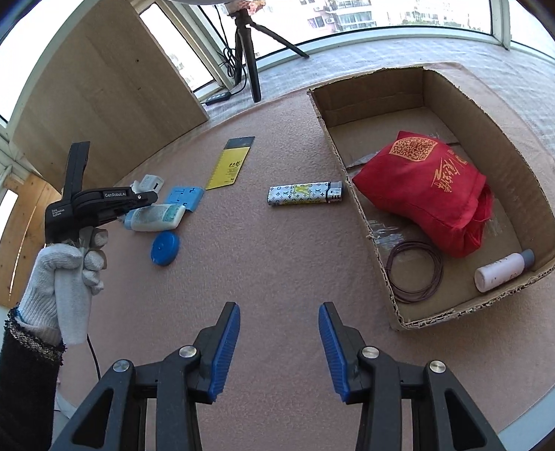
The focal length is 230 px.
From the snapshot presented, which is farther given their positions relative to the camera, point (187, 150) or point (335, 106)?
point (187, 150)

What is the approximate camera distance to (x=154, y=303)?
0.872ft

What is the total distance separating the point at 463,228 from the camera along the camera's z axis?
122 mm

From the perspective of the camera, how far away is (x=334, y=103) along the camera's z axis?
0.25m

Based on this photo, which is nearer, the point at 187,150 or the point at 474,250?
the point at 474,250

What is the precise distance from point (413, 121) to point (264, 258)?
0.817 ft

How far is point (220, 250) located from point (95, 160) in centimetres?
49.2

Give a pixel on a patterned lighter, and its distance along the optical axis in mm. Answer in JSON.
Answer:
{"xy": [305, 193], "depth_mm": 237}

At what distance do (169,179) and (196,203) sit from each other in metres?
0.12

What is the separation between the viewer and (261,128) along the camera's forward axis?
1.113 feet

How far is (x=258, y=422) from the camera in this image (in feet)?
0.51

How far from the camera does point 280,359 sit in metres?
0.18

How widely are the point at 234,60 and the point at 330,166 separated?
354 mm

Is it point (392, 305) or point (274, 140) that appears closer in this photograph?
point (392, 305)

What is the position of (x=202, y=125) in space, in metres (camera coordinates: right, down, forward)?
(-0.154, -0.212, 0.433)

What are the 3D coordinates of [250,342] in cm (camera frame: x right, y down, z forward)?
(-2.6, 10.9, 19.7)

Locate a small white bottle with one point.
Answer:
(503, 270)

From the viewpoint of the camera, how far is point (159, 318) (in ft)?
0.82

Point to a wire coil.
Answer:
(414, 272)

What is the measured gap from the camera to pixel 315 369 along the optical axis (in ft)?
0.54

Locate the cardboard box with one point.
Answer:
[337, 139]

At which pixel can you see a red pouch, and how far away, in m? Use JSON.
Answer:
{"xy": [427, 188], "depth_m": 0.146}
